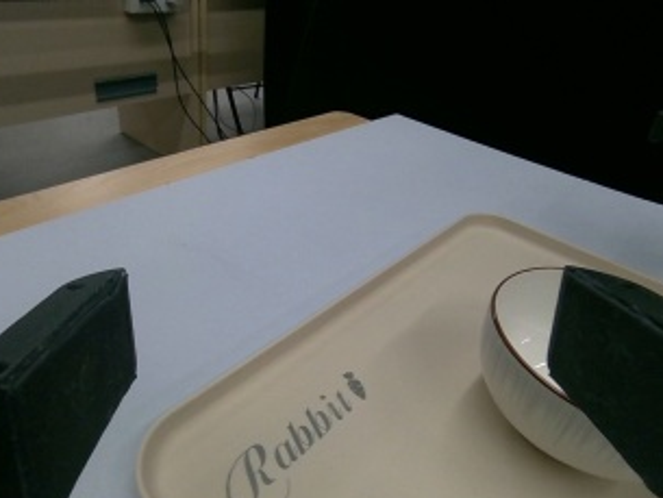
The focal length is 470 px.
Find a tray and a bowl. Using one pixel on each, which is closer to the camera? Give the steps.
Tray: at (351, 429), depth ~ 24.5 cm
Bowl: at (553, 422), depth ~ 20.0 cm
Compare the depths: 20.0 < 24.5
Closer to the camera: bowl
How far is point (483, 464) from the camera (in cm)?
23.5
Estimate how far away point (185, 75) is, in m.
1.570
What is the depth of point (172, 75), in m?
1.538
